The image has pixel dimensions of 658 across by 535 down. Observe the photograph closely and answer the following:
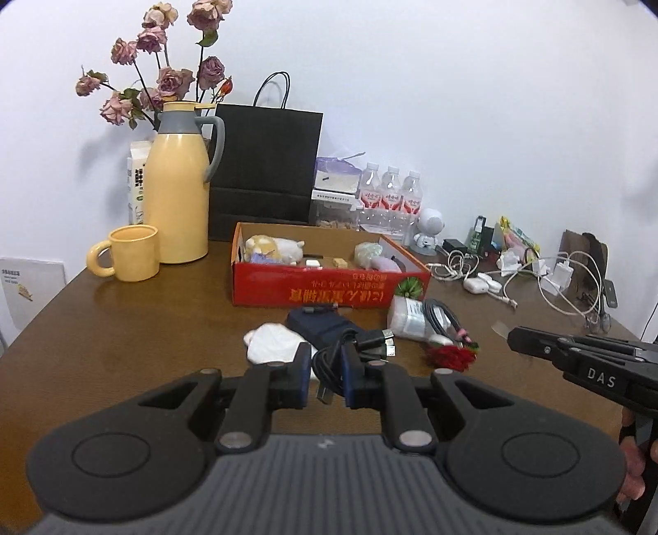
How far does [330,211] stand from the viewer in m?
0.701

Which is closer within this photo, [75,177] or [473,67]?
[75,177]

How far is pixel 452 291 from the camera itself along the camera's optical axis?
0.620m

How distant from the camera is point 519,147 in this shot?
81.6cm

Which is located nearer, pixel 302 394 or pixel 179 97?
pixel 302 394

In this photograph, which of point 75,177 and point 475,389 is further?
point 75,177

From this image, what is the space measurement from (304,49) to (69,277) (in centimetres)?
98.4

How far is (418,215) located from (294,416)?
2.257 ft

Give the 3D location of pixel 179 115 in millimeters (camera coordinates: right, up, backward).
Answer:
(-263, 285, -446)

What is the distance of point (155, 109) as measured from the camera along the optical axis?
1.572 ft

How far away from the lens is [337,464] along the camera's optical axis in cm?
5.2

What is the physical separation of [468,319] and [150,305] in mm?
529

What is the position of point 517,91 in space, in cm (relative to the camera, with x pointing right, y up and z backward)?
(61.9, 60.4, -73.1)

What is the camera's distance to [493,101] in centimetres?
74.1

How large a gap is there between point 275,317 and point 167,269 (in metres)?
0.244

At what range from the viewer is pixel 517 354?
422 millimetres

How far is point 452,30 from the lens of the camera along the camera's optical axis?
0.632 m

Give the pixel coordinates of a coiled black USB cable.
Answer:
[329, 366]

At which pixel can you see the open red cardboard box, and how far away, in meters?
(329, 288), 0.463 meters
